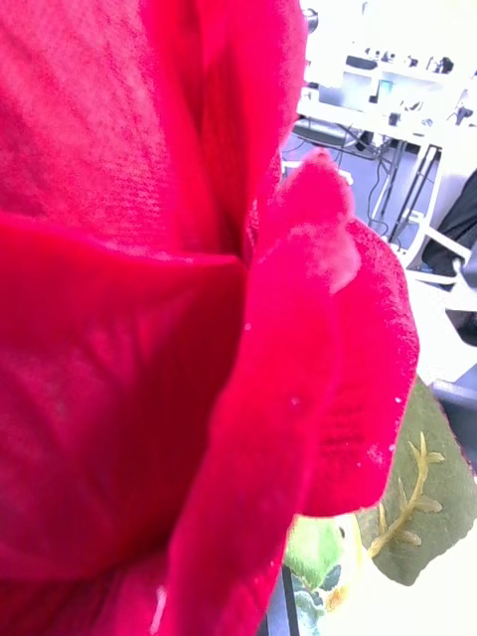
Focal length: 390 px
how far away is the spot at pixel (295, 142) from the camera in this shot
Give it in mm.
I'd estimate 3335 millimetres.

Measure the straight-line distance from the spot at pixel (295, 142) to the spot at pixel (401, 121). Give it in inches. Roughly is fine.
Straight line: 39 inches.

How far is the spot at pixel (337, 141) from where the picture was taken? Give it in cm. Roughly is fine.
The spot at pixel (337, 141) sits about 321 centimetres away.

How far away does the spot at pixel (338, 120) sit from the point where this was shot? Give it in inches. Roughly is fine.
Around 112 inches.

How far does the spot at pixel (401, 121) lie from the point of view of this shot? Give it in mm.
About 2570 millimetres.

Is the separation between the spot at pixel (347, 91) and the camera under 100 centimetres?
no

